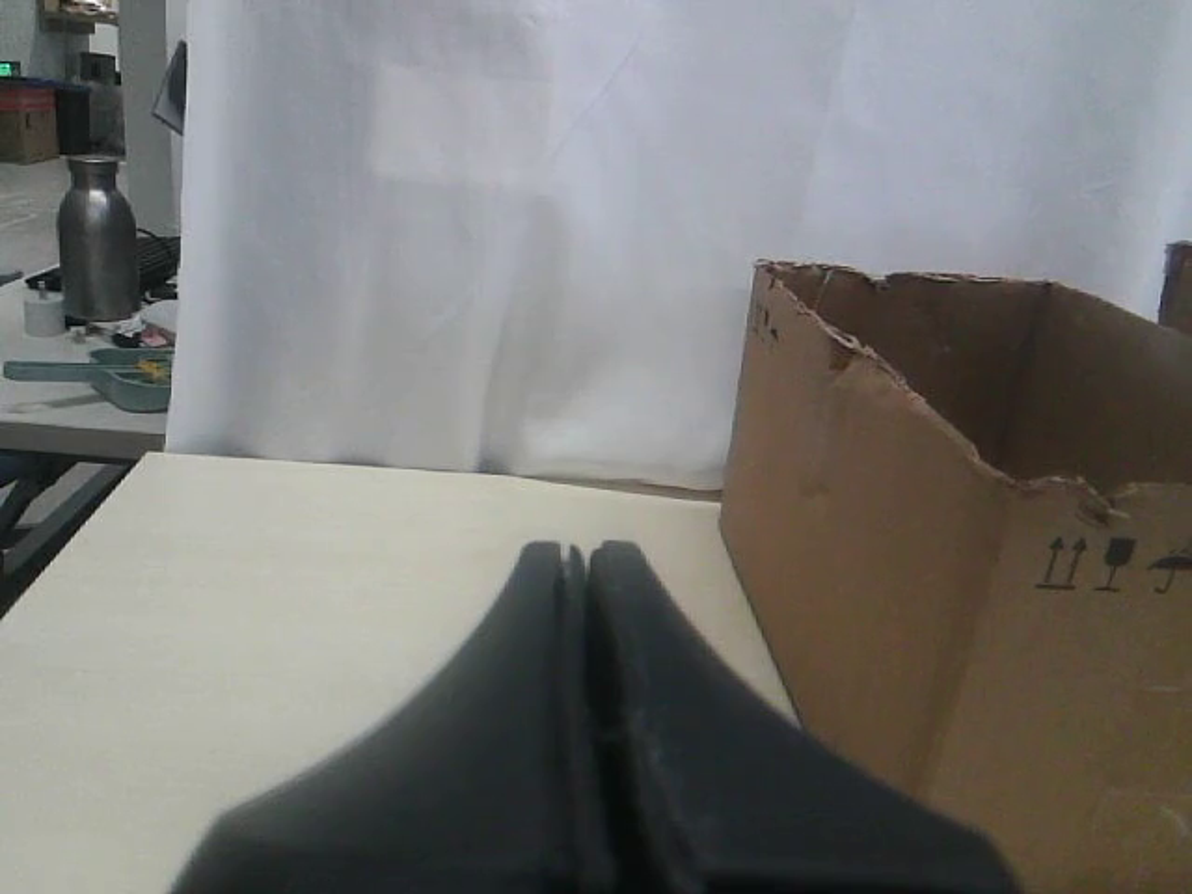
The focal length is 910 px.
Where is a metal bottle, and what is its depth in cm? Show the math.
Position in the image: (97, 228)
Edge pixels: (91, 158), (102, 319)
Apparent size = sqrt((102 - 91)**2 + (319 - 158)**2) = 161 px
True size ~ 16.2 cm
Distance from the camera = focal length * true size / apparent size = 910 * 16.2 / 161 = 91.6 cm
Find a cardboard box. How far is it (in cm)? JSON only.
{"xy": [965, 576], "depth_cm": 30.9}
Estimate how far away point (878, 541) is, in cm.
37.7
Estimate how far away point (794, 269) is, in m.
0.560
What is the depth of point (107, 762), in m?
0.396
